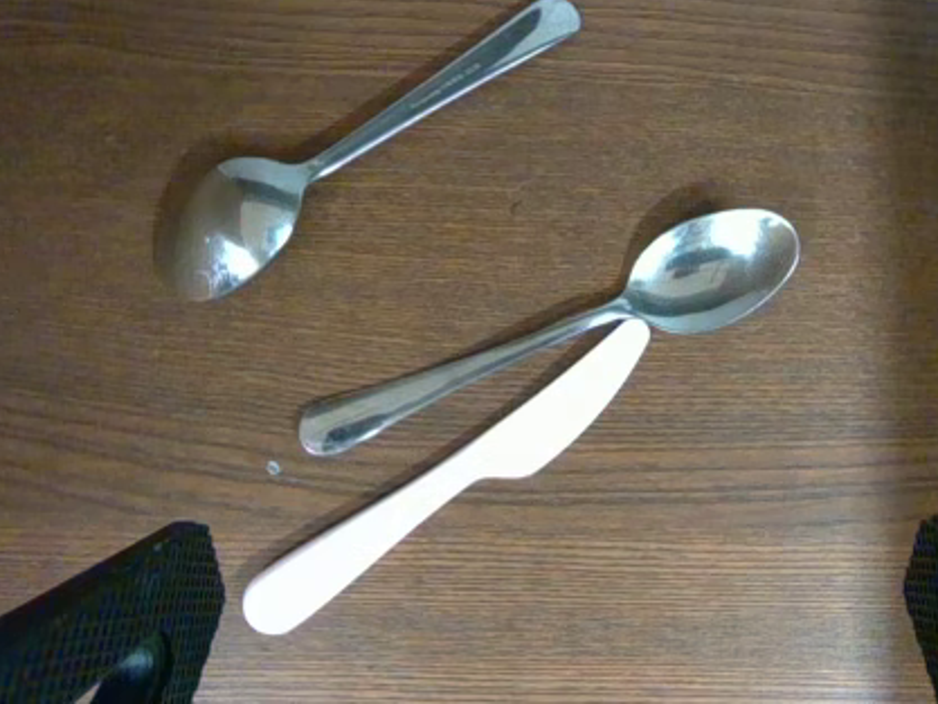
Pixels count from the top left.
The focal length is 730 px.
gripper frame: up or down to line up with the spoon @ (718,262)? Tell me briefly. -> Move down.
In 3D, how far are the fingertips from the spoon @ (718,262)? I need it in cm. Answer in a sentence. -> Distance from the claw tips to the spoon @ (718,262) is estimated at 19.8 cm.
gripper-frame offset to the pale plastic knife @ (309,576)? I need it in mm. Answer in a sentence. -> It's 94 mm to the left, 133 mm down and 121 mm forward in the gripper's frame.
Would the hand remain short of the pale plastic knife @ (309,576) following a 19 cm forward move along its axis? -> no
